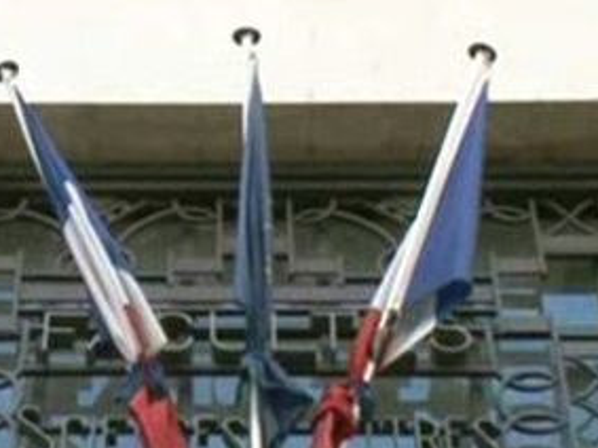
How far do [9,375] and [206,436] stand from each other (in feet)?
2.82

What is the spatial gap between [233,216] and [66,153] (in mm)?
794

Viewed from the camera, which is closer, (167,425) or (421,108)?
(167,425)

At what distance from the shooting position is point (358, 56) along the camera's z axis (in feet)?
33.3

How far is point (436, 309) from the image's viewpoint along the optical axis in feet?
28.2

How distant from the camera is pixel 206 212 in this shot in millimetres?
9926

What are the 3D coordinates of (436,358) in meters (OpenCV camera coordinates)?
(0.54, 0.53, 9.16)

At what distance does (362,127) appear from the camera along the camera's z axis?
999 cm

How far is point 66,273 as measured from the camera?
9.55 metres

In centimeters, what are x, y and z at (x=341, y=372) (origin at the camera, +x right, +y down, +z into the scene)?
(17, 59, 911)

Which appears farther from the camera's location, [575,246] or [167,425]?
[575,246]

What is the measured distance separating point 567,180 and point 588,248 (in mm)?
442

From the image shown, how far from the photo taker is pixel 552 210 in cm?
995

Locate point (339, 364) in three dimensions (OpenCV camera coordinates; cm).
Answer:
(16, 56, 914)

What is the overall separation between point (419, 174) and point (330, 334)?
3.72ft

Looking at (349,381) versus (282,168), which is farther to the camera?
(282,168)

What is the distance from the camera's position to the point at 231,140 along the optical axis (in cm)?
1001

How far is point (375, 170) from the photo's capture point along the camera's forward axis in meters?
10.1

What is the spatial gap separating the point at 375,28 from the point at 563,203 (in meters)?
1.15

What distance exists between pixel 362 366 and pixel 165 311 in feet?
3.88

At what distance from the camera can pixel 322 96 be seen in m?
9.94
